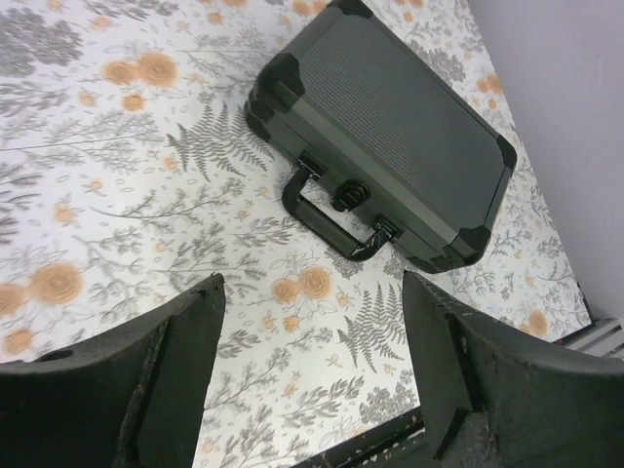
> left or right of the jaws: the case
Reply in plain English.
To grasp the case, the jaws have to slide right.
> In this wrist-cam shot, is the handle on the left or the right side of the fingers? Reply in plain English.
In the photo, the handle is found to the right of the gripper.
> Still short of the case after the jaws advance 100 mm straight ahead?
yes
